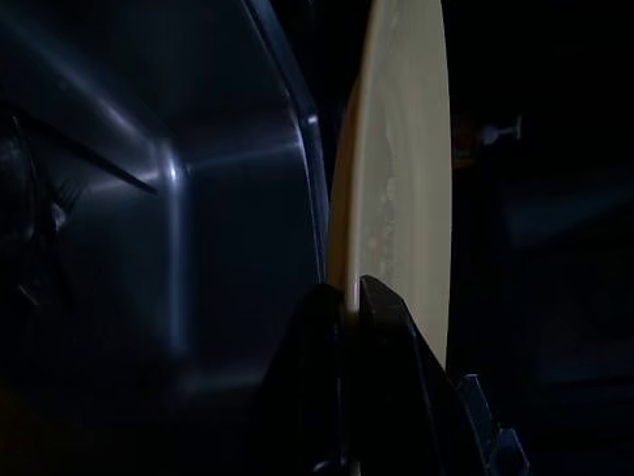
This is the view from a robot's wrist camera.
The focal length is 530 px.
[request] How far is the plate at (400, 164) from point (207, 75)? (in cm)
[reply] around 39 centimetres
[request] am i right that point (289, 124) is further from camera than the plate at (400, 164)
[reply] yep
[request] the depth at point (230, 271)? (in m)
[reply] around 0.62 metres
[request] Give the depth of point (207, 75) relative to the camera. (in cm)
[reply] around 54 centimetres
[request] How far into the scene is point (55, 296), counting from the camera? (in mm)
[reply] around 459 millimetres
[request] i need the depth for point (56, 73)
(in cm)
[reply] around 48 centimetres
